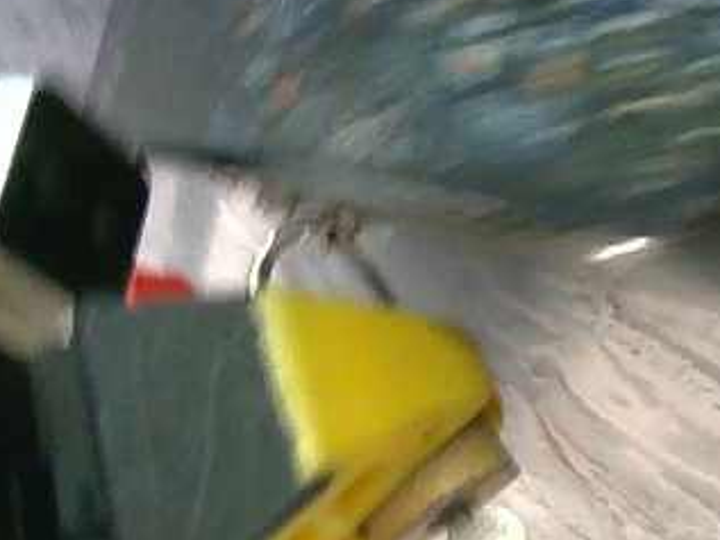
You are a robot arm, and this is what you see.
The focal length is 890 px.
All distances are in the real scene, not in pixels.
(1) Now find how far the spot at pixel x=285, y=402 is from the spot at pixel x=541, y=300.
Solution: 113 mm or so.
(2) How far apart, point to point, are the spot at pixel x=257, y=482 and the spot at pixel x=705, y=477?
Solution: About 98 mm.
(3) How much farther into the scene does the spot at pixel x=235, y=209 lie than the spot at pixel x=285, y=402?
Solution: Looks like 300 mm.
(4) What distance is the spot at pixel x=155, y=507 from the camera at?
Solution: 138 mm from the camera.
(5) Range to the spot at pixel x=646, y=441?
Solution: The depth is 192 mm.
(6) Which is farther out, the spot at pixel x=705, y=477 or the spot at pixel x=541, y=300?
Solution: The spot at pixel x=541, y=300 is more distant.
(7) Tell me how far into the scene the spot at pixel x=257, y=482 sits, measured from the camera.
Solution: Roughly 133 mm from the viewpoint.
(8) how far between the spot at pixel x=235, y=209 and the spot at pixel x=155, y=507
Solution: I'd say 307 mm.
